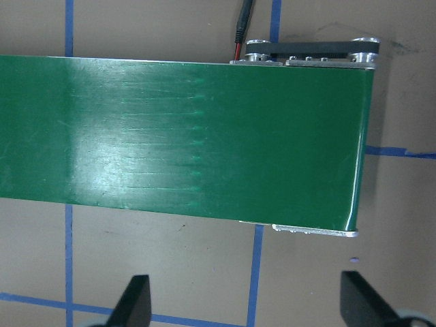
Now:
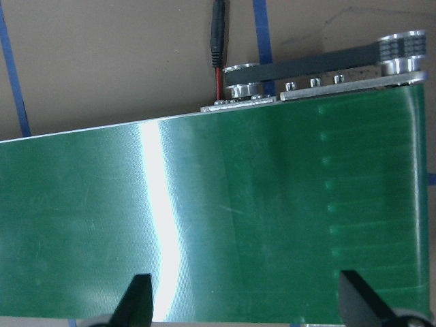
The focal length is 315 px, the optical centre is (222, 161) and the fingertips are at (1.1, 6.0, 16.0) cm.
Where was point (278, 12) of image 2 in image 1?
[288, 14]
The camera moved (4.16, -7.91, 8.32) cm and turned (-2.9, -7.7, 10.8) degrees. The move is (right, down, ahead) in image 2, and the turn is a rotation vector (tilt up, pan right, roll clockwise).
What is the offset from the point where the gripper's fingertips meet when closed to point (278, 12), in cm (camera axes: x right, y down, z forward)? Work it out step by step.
Match in image 1: (288, 14)
Lens distortion: small
Corrected for the turn = (288, 14) rotated by (2.9, 7.7, -10.8) degrees = (303, -26)
Disparity in y = -26 - 12 = -38 px
Pixels from centre = -26 - 161 = -187 px
Depth = (focal length * move down - pixels from centre * move ahead) / disparity = (315 * (-7.91) - (-187) * 8.32) / (-38) = (-2491.65 - (-1555.84)) / (-38) = -935.81 / (-38) = 24.6 cm
Right of the camera = (x - centre x) * depth / focal length = (278 - 222) * 24.6 / 315 = 4.4 cm
Down from the camera = (y - centre y) * depth / focal length = (12 - 161) * 24.6 / 315 = -11.6 cm
From the fingertips = (right, down, depth) - fingertips = (4.4, -11.6, 24.6) - (1.1, 6.0, 16.0) = (3.3, -17.6, 8.6) cm
Between the fingers? no
